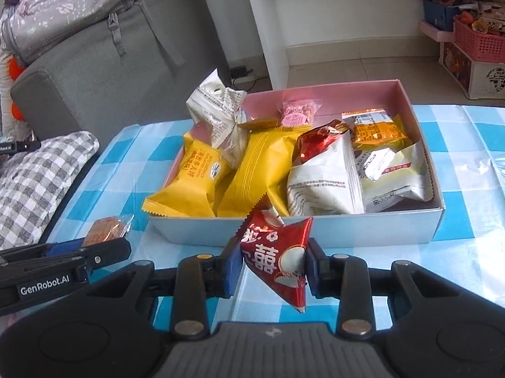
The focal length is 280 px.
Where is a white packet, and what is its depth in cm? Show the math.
Pixel: (324, 185)
Edge pixels: (287, 180), (357, 172)
Size in the image = sqrt((357 - 287)**2 + (180 - 172)**2) = 70 px
Actual size ~ 5.6 cm
Distance from the camera = focal length * actual size / size in the image = 280 * 5.6 / 70 = 22.4 cm
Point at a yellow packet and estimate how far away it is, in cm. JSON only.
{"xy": [194, 193], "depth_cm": 25.0}
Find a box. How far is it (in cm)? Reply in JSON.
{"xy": [480, 80], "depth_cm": 75.4}
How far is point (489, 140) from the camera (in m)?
0.27
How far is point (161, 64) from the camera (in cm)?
67.6
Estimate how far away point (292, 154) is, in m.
0.26
